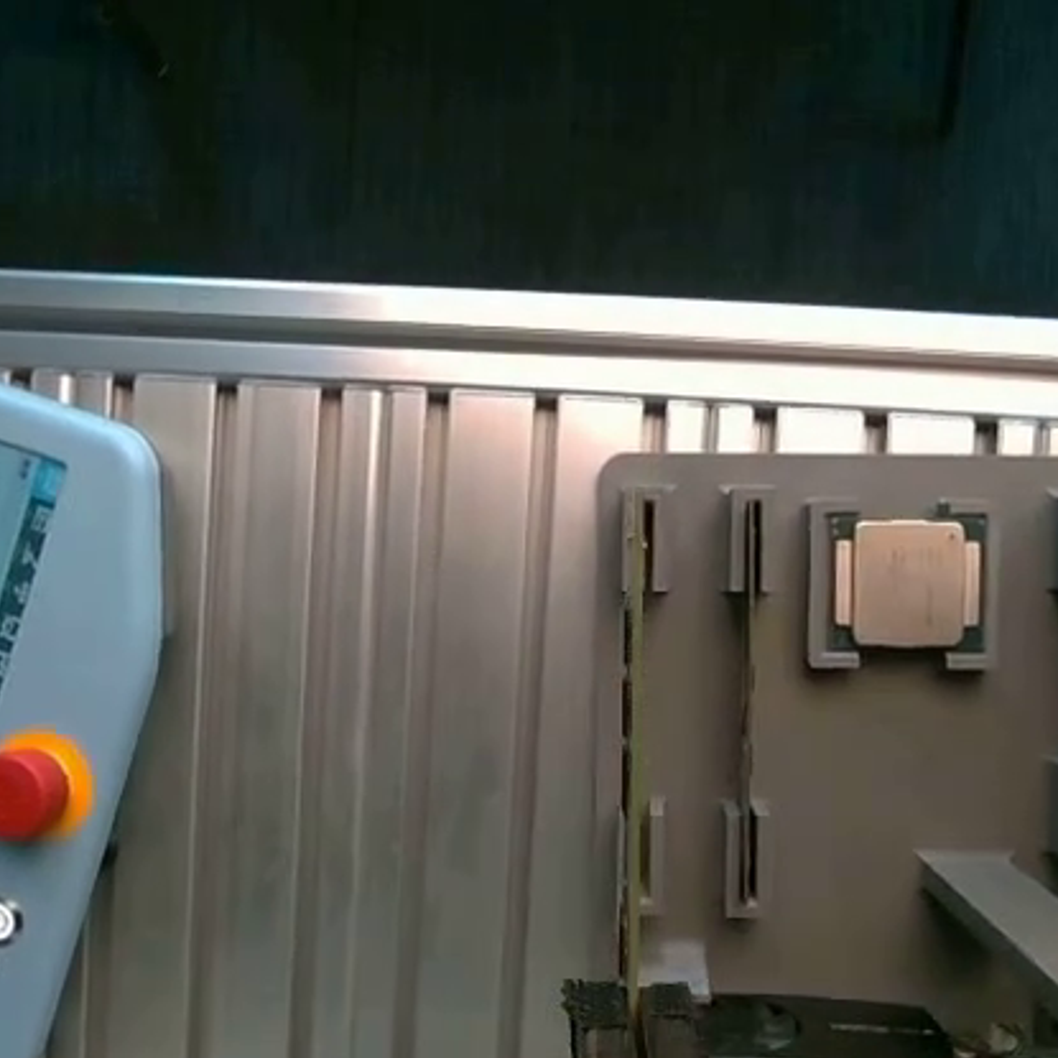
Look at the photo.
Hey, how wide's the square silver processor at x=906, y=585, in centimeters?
~5.0 cm.
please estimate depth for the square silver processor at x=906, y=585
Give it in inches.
~13.5 in.
